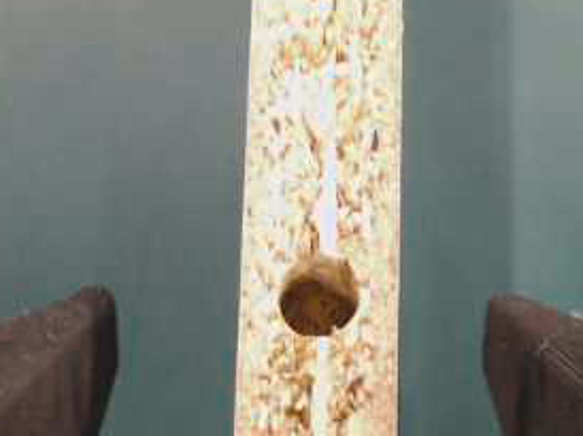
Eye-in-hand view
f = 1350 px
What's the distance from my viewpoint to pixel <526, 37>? Around 0.189 metres
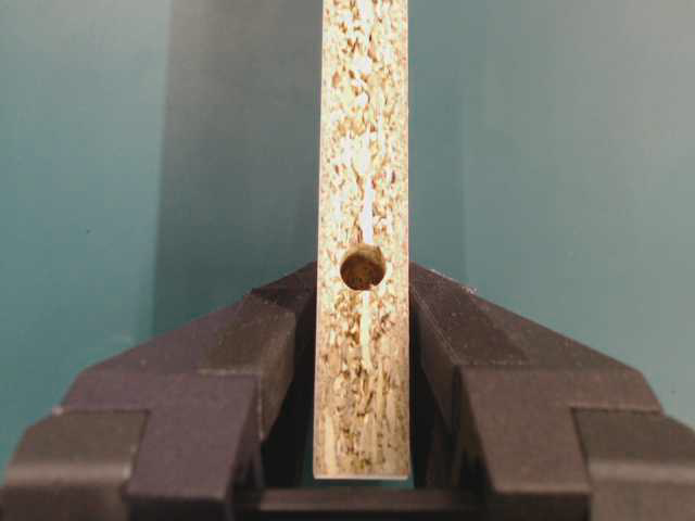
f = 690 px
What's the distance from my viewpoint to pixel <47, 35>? Around 0.176 metres
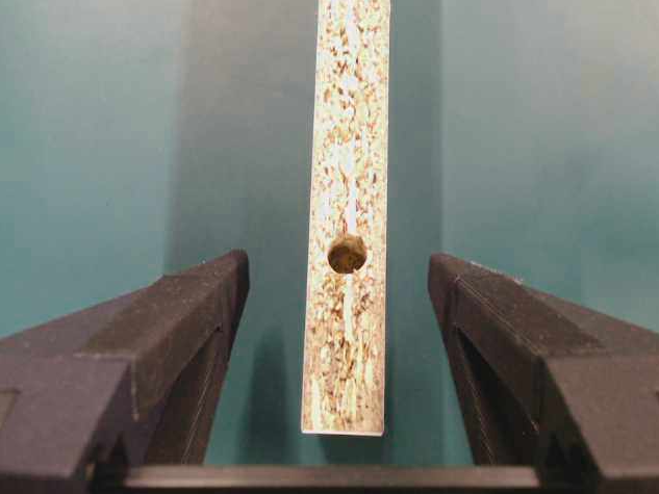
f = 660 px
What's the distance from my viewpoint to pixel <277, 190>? Around 0.183 metres
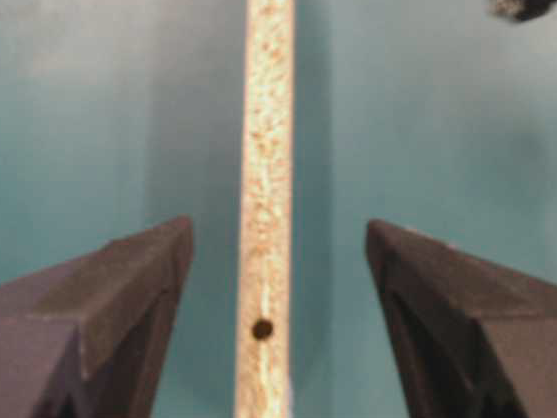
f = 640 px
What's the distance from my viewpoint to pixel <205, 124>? Around 0.259 metres
